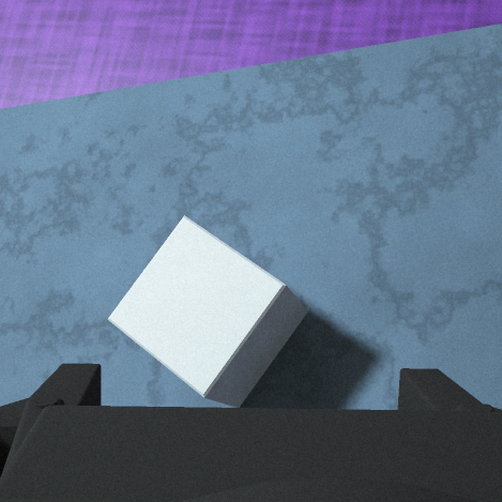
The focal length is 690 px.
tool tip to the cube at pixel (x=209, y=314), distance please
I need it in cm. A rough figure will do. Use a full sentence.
Right now, the cube at pixel (x=209, y=314) is 8 centimeters from the gripper tips.
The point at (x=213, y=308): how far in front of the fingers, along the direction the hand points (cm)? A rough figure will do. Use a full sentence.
The fingertips would draw even with the point at (x=213, y=308) after a forward move of 7 centimeters.
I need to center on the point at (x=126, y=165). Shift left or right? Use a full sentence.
In this image, the point at (x=126, y=165) sits on the gripper's left.
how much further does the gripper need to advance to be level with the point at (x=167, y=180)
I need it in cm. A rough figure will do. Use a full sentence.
The approach-axis offset between the TCP and the point at (x=167, y=180) is 15 centimeters.
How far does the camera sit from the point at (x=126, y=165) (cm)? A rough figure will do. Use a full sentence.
In this image, the depth of the point at (x=126, y=165) is roughly 31 centimeters.
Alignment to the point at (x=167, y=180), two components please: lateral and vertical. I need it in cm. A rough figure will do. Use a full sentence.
The horizontal and vertical correction to target the point at (x=167, y=180) is 3 centimeters to the left and 4 centimeters up.
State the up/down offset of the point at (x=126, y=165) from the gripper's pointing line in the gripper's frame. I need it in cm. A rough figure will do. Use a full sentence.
In the gripper's frame, the point at (x=126, y=165) sits relative to its pointing line, up or down, at 5 centimeters up.
